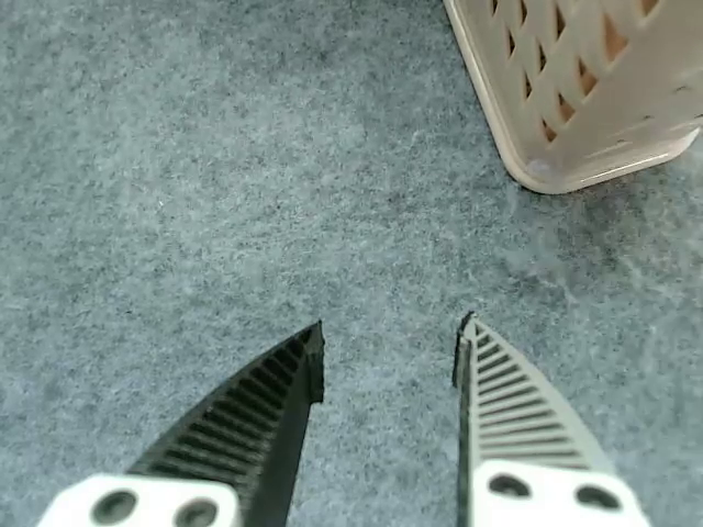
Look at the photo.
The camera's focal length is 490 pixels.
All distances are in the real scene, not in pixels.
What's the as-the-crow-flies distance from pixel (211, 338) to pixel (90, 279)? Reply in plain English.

About 0.052 meters apart.

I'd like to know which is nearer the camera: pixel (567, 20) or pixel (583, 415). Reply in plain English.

pixel (567, 20)

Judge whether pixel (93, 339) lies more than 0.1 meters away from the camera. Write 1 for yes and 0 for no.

1

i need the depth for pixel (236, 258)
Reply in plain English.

Roughly 0.183 meters.

